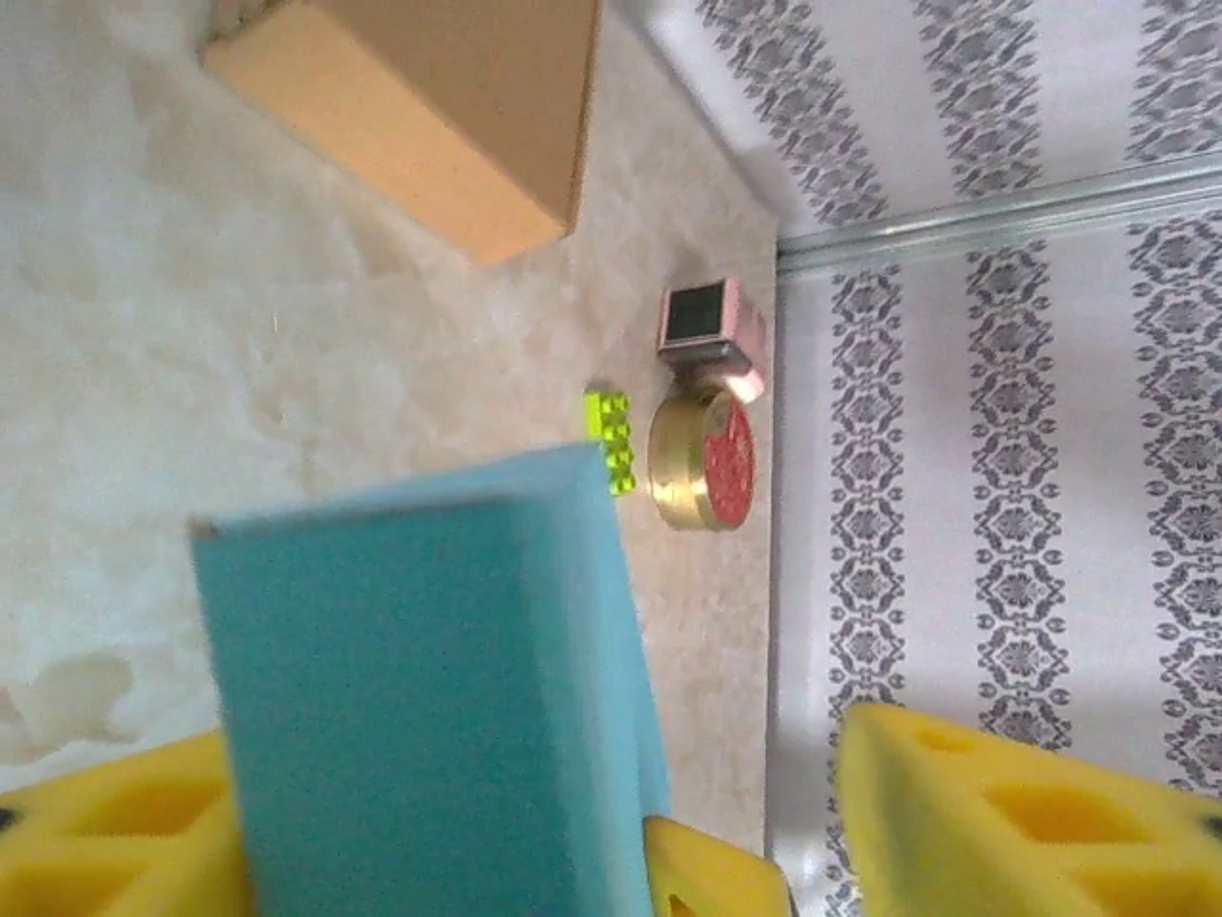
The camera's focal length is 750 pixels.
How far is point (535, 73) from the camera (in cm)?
32.2
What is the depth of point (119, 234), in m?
0.222
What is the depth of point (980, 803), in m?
0.066
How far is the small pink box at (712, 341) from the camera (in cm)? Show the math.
True size: about 6.7 cm
Opposite edges: (712, 285), (712, 383)
Size in the image = 383 - 285 = 98 px
Distance = focal length * true size / size in the image = 750 * 6.7 / 98 = 51.3 cm
